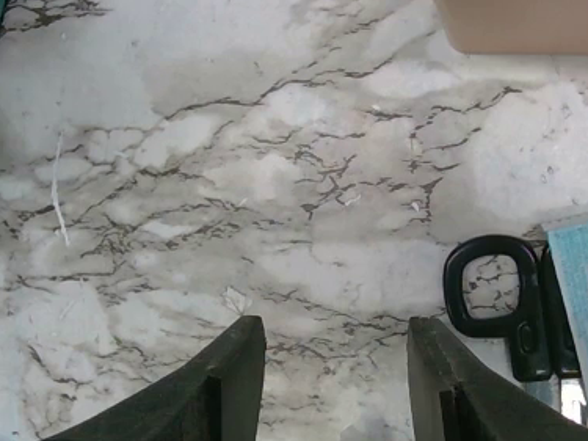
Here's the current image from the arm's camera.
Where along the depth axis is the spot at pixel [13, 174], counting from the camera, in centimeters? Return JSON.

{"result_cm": 25.4}

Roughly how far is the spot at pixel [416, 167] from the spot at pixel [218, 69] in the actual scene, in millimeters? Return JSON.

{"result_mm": 78}

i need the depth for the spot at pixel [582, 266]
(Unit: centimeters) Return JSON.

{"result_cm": 17.4}

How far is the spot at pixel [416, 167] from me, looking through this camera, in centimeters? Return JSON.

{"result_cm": 20.1}

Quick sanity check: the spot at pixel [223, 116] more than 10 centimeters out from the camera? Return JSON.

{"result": true}

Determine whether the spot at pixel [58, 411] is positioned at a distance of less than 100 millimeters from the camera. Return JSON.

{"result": false}

